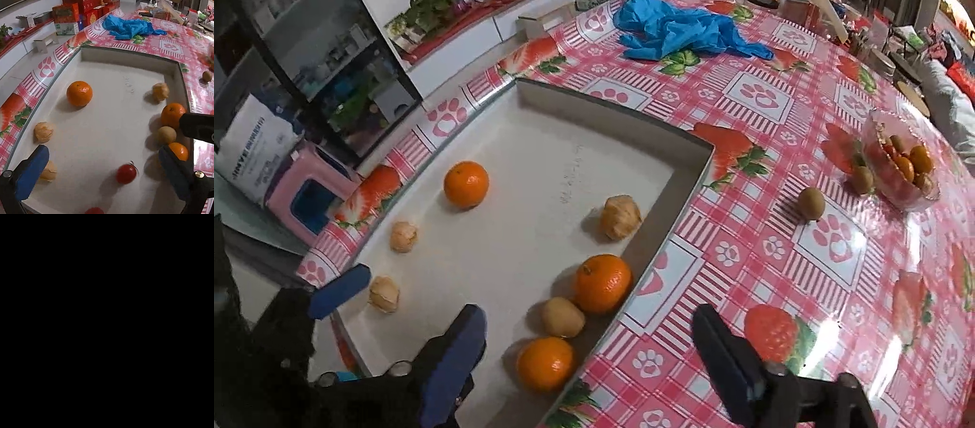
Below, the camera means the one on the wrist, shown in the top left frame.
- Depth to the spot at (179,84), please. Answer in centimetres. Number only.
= 21
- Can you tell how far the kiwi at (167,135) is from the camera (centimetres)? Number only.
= 15
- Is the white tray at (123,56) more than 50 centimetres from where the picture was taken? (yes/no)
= No
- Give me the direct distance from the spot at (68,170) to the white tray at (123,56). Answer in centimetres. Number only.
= 23
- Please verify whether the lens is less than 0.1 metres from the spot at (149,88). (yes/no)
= No
